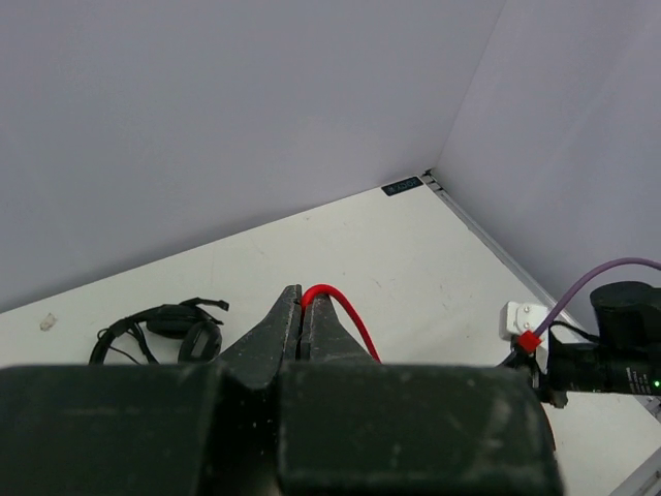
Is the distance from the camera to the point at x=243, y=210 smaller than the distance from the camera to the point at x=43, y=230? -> Nope.
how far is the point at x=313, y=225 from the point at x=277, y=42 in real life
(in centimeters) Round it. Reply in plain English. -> It comes to 38 centimeters.
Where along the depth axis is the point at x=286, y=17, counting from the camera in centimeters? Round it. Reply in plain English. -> Its depth is about 56 centimeters.
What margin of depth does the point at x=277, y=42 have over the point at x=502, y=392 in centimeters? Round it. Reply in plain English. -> Estimated 54 centimeters.
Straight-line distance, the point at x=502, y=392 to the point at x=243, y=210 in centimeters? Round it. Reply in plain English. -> Roughly 79 centimeters.
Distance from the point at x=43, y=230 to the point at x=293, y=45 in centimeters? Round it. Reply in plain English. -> Straight line: 47 centimeters.
